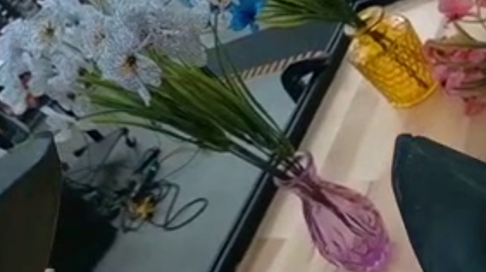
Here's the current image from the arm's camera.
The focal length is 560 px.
how wide the yellow vase is? Report lengths in centimeters. A rough figure will do.
Approx. 7 cm.

Along its longest axis, how long is the yellow vase? Report lengths in centimeters. A rough figure will do.
Approx. 10 cm.

